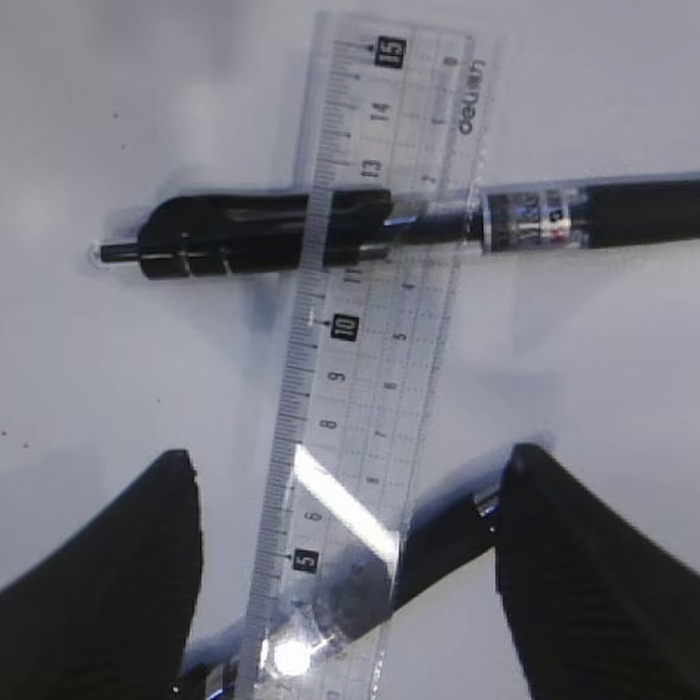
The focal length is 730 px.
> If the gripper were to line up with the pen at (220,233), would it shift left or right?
left
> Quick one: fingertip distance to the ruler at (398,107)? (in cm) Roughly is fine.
7
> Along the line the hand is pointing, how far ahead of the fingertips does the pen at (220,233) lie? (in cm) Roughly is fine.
3
